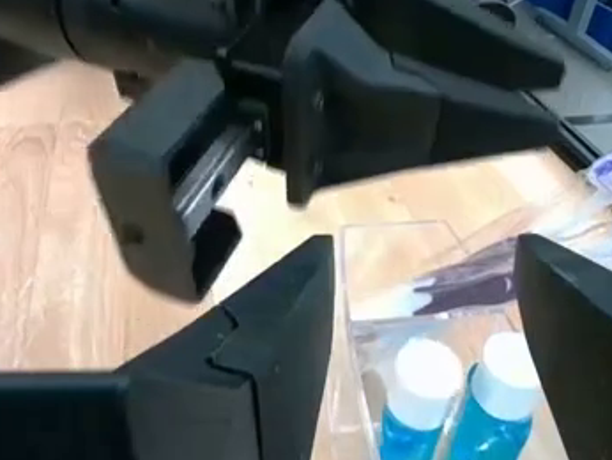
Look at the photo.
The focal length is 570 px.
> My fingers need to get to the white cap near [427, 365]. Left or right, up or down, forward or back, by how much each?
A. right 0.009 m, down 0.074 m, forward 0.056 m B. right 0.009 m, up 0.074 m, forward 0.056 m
A
